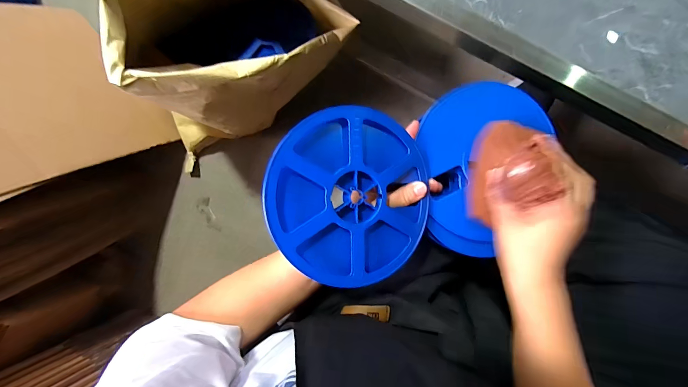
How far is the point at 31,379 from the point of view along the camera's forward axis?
1.836 ft

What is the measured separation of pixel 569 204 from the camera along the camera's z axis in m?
0.295

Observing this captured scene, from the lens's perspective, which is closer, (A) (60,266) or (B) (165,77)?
(B) (165,77)

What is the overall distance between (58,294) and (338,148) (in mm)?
706

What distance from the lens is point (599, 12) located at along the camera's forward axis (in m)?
0.356

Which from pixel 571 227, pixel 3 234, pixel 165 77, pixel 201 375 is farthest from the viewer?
pixel 3 234

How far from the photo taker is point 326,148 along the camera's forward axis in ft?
0.998

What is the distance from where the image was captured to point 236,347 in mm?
311

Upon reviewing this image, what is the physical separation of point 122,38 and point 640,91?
0.620 metres

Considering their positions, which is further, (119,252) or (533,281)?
(119,252)

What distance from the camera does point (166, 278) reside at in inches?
33.09

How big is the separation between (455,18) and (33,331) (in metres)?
0.876

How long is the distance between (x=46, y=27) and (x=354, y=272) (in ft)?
2.939

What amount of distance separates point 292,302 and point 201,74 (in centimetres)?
32.7

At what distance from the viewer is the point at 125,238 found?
0.771 meters

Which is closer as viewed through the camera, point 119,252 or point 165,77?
point 165,77

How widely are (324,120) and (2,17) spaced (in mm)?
777

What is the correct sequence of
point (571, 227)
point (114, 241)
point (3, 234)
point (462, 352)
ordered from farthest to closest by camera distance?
point (114, 241) → point (3, 234) → point (462, 352) → point (571, 227)

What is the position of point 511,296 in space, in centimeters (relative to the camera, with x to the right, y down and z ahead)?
(16.7, 10.3, 31.5)

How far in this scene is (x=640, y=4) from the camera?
35.2 centimetres

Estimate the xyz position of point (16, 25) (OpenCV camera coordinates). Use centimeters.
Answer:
(-66.9, -34.4, 64.5)

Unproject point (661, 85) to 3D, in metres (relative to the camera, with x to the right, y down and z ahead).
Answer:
(0.359, -0.121, 0.356)

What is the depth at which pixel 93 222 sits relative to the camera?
0.696m
